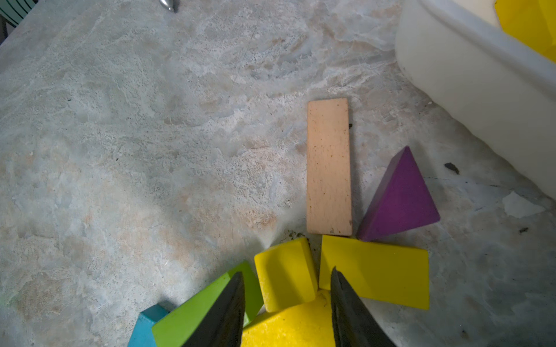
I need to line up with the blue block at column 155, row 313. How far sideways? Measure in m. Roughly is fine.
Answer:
left: 0.09 m
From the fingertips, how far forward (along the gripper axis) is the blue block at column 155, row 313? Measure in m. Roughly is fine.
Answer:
roughly 0.02 m
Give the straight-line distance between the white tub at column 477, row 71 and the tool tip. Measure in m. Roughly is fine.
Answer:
roughly 0.13 m
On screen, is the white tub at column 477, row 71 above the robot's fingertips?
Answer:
yes
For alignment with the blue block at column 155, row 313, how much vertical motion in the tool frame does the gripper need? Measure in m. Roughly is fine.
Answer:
down: 0.06 m
